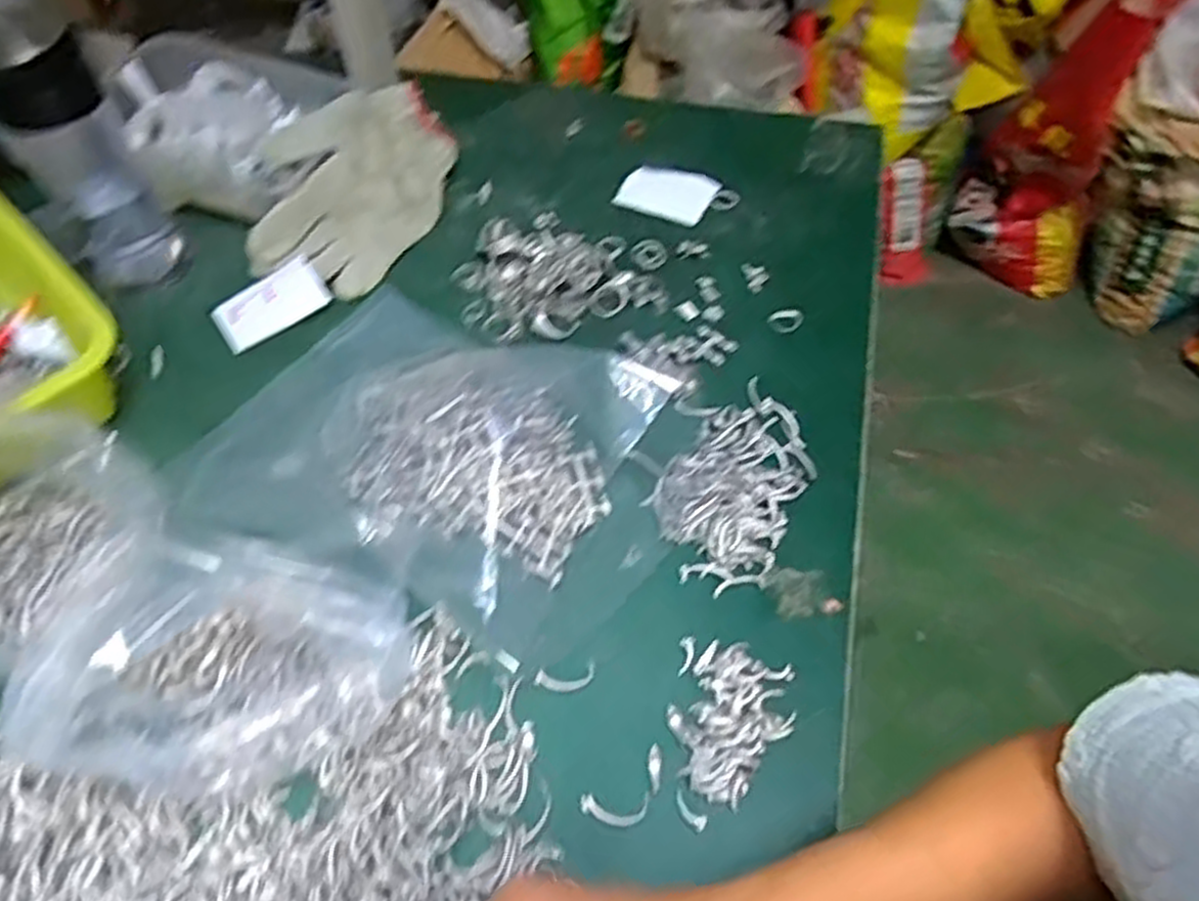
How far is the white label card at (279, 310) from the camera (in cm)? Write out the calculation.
Edge pixels: (223, 337), (318, 275)
Real size: about 8.4 cm
Size in the image = sqrt((318 - 223)^2 + (337 - 275)^2) = 113 px
Focal length: about 810 px
Depth = focal length * real size / size in the image = 810 * 8.4 / 113 = 60.2 cm
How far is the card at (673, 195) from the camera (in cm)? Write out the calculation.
Edge pixels: (623, 180), (710, 204)
Real size: about 7.5 cm
Size in the image = sqrt((710 - 623)^2 + (204 - 180)^2) = 90 px
Depth = focal length * real size / size in the image = 810 * 7.5 / 90 = 67.5 cm
